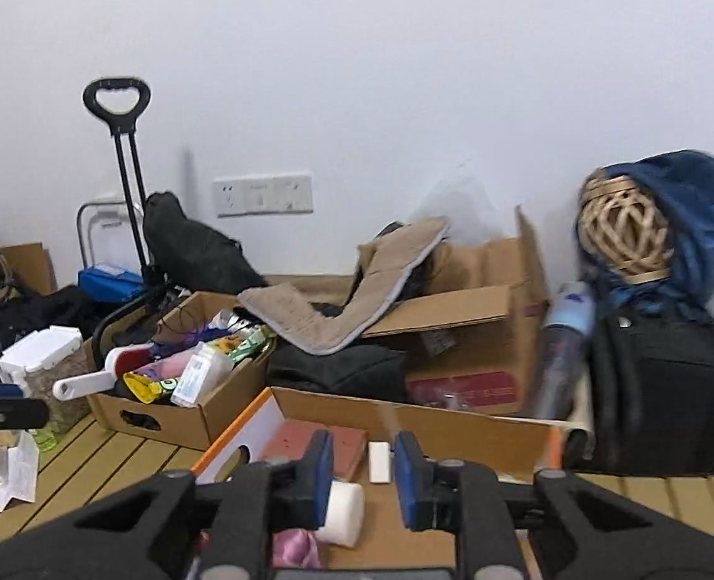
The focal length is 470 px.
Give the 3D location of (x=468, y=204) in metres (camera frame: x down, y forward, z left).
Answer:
(-0.169, 0.882, -0.216)

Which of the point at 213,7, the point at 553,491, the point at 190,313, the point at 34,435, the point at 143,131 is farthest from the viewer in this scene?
the point at 143,131

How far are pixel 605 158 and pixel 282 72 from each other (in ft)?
2.329

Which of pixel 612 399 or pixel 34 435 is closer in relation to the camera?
pixel 612 399

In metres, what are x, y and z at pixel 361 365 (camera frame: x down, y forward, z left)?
(0.090, 0.551, -0.005)

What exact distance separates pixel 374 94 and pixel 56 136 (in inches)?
38.13

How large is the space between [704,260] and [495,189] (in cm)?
44.5

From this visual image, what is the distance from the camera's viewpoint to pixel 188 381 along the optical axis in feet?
1.717

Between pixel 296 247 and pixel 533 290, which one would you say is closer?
pixel 533 290

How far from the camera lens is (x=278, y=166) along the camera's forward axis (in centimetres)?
103.3

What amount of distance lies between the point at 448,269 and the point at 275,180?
45.2 centimetres

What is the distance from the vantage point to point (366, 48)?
885 mm

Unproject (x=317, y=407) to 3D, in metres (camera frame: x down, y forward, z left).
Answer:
(0.133, 0.520, 0.046)

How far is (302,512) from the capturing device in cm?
9.2

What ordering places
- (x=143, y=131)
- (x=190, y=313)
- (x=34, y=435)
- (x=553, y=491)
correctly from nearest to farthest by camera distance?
(x=553, y=491) < (x=34, y=435) < (x=190, y=313) < (x=143, y=131)

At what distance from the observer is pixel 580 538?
0.060m

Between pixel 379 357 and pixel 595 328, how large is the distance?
0.308 metres

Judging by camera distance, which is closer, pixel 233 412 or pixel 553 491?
pixel 553 491

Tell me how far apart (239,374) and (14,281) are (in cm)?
126.6

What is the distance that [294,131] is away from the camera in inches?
39.07

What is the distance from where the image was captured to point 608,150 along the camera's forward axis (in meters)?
0.823

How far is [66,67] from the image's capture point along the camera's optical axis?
1.058 metres

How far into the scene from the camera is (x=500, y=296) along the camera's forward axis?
0.575 metres
